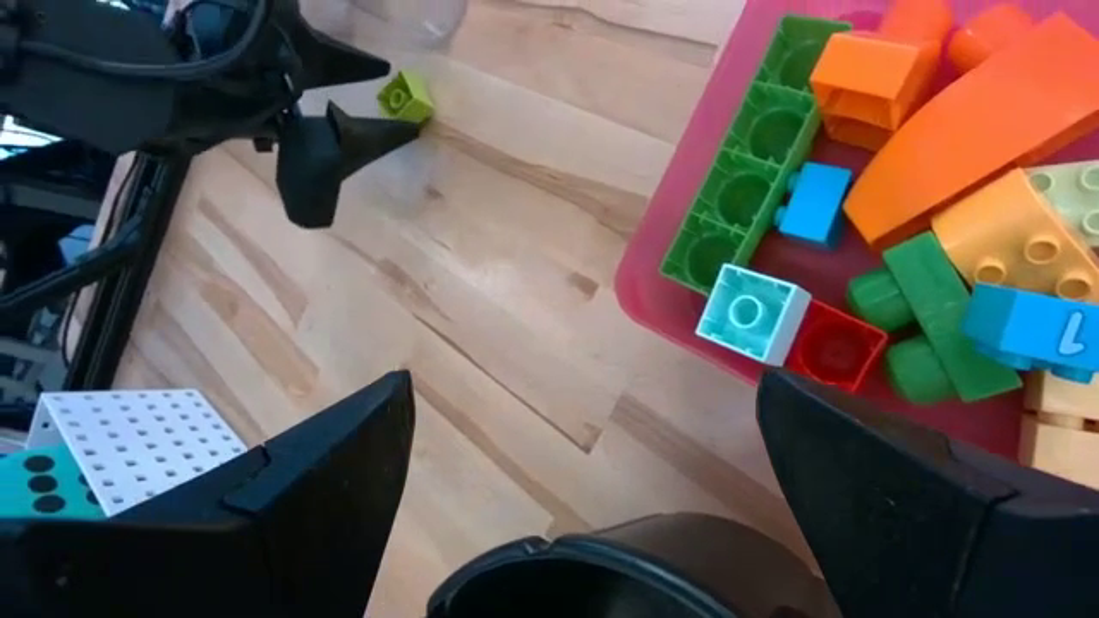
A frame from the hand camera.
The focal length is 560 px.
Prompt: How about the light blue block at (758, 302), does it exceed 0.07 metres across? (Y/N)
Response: N

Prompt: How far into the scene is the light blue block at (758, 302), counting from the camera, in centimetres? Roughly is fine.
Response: approx. 22 centimetres

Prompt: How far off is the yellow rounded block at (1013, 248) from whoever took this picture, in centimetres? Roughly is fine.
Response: approx. 19 centimetres

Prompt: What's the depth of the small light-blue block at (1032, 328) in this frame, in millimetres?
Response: approx. 167 millimetres

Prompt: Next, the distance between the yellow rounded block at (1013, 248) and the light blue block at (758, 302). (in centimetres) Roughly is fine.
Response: approx. 9 centimetres

